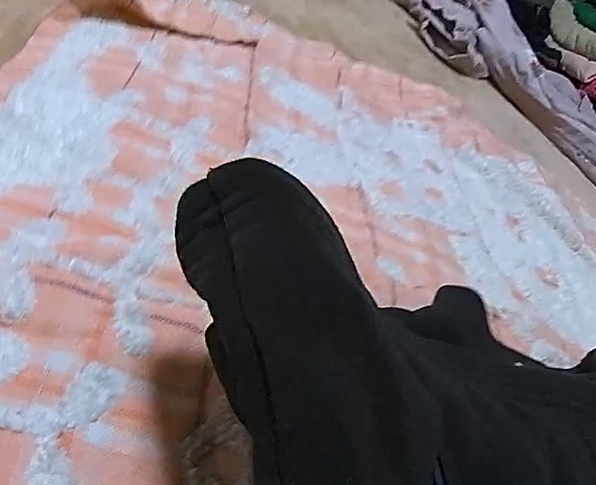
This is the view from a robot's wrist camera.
- What is the depth value of point [560, 356]? Tell me briefly.
- The depth is 29.2 centimetres.
- Is point [577, 186] further back in the scene than point [168, 381]? Return a boolean.
- true
- How far is point [533, 118] from point [577, 186]? Tell me briefly.
- Around 16.4 centimetres, point to point.
- Figure out the depth difference between point [533, 118] and the closer point [328, 67]
Tell me briefly.
- Point [533, 118] is farther by 30.5 centimetres.
- Can you tell how far point [176, 132] is from the camera? Tell me briefly.
- Estimated at 26.7 centimetres.
